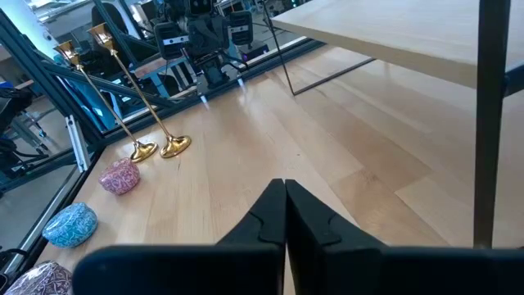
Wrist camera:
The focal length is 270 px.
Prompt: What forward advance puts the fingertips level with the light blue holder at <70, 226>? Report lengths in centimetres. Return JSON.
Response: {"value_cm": 20.8}

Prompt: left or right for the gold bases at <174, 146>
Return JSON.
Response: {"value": "left"}

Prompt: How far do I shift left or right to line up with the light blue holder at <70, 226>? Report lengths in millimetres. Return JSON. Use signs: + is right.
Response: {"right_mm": -276}

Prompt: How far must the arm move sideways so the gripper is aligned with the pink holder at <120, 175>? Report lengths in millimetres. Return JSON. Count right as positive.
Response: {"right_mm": -246}

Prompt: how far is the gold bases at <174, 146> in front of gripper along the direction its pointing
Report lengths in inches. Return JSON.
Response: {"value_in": 15.3}

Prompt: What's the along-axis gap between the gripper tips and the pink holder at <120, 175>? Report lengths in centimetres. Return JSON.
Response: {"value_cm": 30.2}

